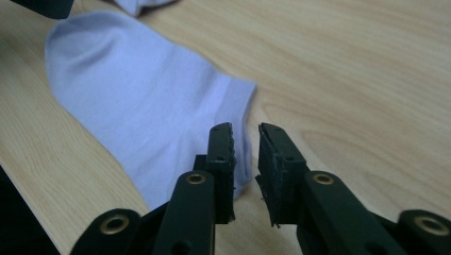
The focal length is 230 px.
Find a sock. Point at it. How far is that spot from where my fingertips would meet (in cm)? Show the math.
Where the fingertips would meet: pixel (243, 140), depth ≈ 11.2 cm
Sock: pixel (143, 91), depth ≈ 15.6 cm
Ahead = object depth - fingertip depth = 15.6 - 11.2 = 4.4 cm
Right of the fingertips ≈ -6.4 cm
Down from the fingertips ≈ -3.0 cm
Distance = sqrt(ahead^2 + right^2 + down^2) = sqrt(4.4^2 + (-6.4)^2 + (-3.0)^2) = 8.3 cm
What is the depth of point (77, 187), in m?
0.13
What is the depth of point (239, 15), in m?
0.18
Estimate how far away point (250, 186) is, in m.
0.11
